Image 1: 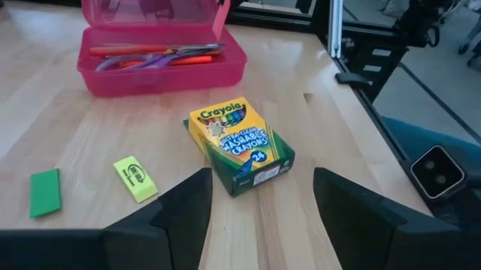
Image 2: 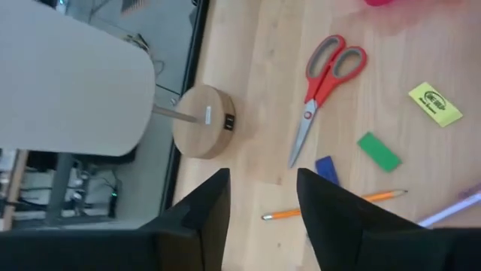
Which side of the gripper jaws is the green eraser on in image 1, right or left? Left.
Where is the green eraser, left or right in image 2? Right.
